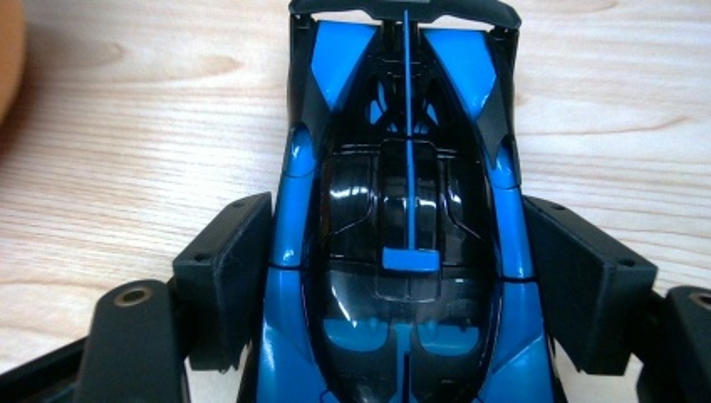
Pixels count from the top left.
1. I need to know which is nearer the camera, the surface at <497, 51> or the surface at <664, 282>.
the surface at <497, 51>
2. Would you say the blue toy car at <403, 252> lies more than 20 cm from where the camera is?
no
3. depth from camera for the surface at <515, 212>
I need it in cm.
8.1 cm
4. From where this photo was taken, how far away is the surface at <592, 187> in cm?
13.2 cm
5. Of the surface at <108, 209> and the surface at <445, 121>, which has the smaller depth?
the surface at <445, 121>
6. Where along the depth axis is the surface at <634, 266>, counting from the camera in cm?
6.1 cm
